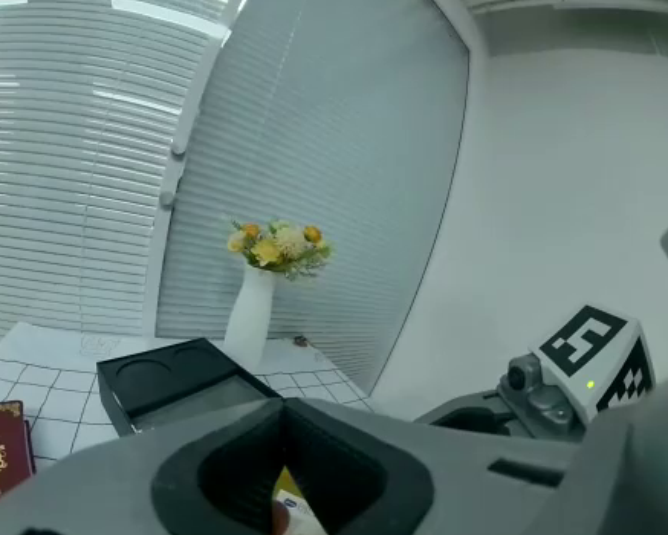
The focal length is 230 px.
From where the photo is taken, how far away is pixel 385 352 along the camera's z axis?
3.810ft

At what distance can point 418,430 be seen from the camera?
0.213 feet

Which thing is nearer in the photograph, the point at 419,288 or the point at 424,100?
the point at 424,100

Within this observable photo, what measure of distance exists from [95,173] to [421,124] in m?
1.064

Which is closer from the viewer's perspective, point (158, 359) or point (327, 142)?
point (158, 359)

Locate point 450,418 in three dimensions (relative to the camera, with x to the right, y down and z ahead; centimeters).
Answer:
(10.5, 12.4, 17.2)

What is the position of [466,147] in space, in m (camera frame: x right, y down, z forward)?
(0.671, -0.587, 1.059)

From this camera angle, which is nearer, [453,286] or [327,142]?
[327,142]

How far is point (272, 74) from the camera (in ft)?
1.574

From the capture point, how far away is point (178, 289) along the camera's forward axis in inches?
18.42

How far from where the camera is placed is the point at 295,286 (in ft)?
2.263

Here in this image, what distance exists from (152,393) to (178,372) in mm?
61

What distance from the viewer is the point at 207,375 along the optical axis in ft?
0.960

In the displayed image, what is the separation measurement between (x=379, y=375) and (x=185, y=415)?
1.151m

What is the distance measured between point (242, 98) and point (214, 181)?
21.2 cm

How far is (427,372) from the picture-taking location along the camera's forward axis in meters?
1.039

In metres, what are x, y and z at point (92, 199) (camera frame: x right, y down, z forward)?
(-0.474, -0.156, 0.303)

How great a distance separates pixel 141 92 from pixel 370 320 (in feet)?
3.433

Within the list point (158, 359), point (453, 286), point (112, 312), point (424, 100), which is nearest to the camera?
point (158, 359)

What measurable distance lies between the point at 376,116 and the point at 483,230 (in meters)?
0.654

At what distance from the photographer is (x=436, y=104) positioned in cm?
90.3

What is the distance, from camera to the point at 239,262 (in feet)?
1.819

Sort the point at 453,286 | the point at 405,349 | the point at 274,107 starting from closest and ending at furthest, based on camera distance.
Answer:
the point at 274,107 < the point at 453,286 < the point at 405,349
